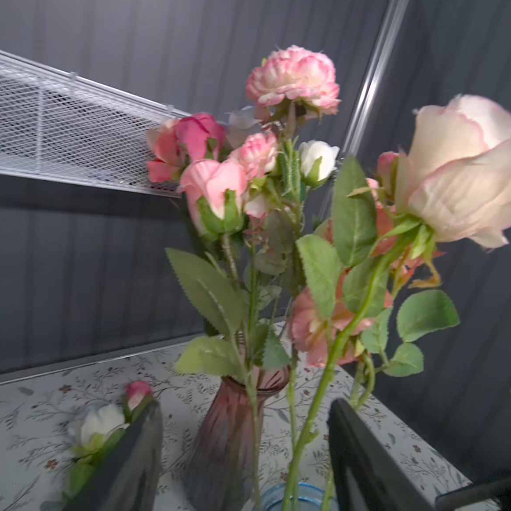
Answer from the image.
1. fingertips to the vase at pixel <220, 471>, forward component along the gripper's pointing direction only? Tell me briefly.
About 15.4 centimetres, forward only.
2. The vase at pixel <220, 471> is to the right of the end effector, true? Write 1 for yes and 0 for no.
0
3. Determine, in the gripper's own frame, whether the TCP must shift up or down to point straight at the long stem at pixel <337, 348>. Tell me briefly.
It's down in the gripper's frame.
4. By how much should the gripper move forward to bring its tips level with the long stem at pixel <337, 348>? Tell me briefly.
Something like 7.0 centimetres.
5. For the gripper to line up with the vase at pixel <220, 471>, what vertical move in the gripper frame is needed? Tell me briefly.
31.6 centimetres down relative to the gripper axis.
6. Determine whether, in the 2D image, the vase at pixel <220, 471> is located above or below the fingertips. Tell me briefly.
The vase at pixel <220, 471> appears below the fingertips in the 2D image.
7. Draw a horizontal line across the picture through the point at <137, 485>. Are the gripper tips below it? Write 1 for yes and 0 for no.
0.
